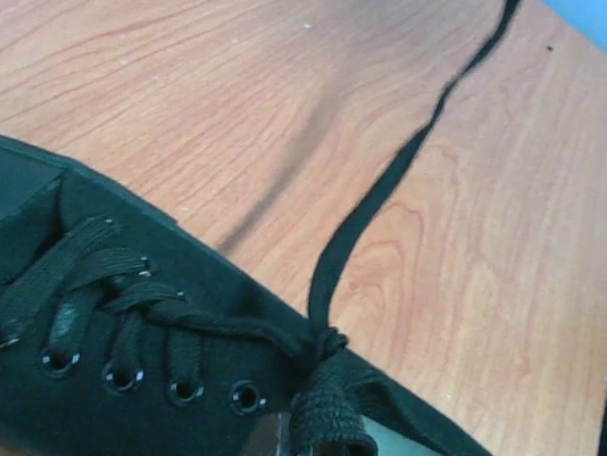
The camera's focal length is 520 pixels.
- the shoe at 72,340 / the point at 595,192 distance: 0.354 m
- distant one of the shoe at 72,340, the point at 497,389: The point at 497,389
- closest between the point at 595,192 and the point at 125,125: The point at 125,125
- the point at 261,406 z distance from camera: 0.131 m
